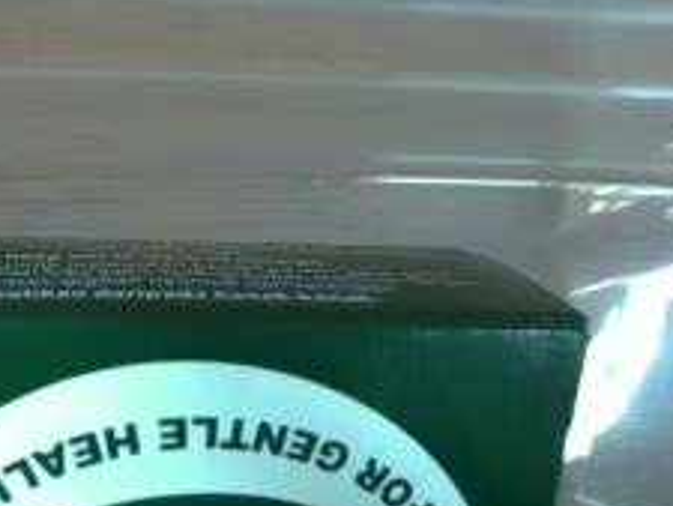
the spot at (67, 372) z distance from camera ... 0.07 metres
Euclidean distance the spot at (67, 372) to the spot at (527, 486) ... 0.04 metres
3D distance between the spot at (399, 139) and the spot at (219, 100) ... 0.05 metres
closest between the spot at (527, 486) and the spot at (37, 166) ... The spot at (527, 486)
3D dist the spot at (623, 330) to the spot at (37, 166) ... 0.15 metres
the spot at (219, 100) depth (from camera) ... 0.23 metres
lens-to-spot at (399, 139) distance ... 0.25 metres
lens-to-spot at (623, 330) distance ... 0.26 metres
